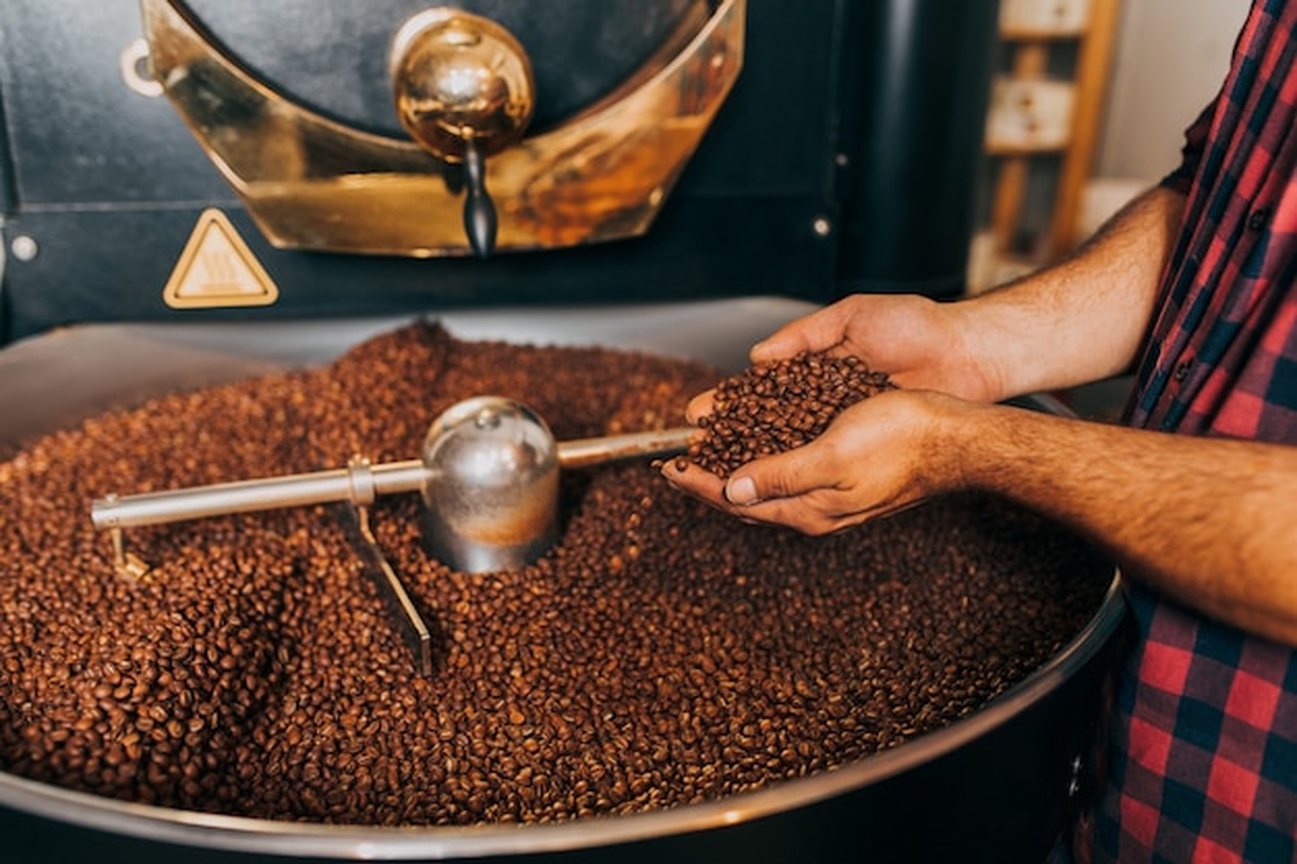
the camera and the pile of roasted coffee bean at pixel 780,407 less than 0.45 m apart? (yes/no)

No.

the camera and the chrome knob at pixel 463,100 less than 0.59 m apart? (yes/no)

No.

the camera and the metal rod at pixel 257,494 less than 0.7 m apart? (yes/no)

No.

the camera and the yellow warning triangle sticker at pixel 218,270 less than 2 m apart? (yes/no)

Yes.

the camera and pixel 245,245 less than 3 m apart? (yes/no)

Yes.

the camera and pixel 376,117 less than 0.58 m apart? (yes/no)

No.

